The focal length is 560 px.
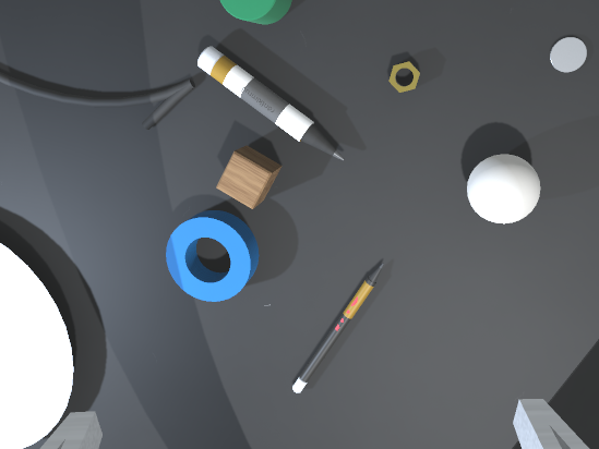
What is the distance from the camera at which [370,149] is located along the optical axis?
34.7 centimetres

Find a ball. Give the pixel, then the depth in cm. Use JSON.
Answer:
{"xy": [503, 189], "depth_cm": 29.8}

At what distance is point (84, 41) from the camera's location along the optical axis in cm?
36.8

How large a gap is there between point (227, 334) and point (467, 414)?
17.7 centimetres

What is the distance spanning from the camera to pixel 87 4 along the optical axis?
1.184 ft

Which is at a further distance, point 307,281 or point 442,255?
point 307,281

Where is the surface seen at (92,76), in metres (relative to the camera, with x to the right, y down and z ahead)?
(-0.138, -0.099, 0.374)

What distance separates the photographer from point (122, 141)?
0.382m

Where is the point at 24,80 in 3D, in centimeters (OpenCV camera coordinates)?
(-18.9, -9.9, 38.5)

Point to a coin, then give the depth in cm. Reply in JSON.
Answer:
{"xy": [567, 55], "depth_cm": 30.6}

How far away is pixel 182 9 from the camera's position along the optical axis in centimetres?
34.8

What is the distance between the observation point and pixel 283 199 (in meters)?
0.369

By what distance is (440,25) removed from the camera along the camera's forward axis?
0.318 m

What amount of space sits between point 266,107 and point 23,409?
32.0 cm

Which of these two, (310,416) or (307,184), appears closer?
(307,184)

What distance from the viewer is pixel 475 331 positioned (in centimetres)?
36.5

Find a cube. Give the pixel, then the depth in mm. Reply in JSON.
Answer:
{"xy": [248, 177], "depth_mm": 341}

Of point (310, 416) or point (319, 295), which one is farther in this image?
point (310, 416)

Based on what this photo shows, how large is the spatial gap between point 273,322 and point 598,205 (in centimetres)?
22.3

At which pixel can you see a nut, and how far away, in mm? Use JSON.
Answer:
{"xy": [396, 70], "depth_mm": 322}

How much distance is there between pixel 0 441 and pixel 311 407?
0.262 meters

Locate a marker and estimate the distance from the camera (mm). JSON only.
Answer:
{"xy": [264, 100], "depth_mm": 338}

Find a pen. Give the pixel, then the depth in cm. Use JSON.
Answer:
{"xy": [336, 330], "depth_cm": 37.9}
